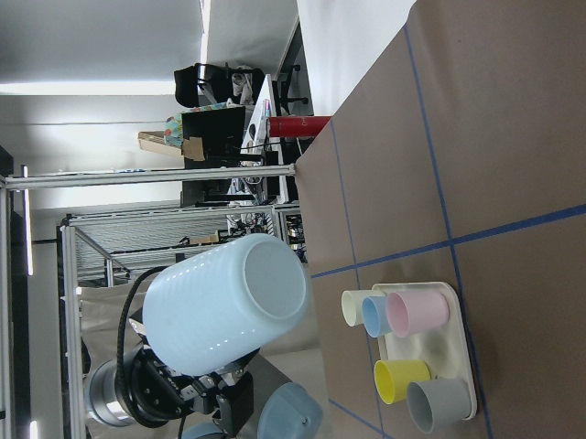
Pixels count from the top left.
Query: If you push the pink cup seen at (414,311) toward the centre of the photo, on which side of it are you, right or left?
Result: right
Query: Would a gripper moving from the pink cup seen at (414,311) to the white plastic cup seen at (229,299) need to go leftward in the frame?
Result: yes
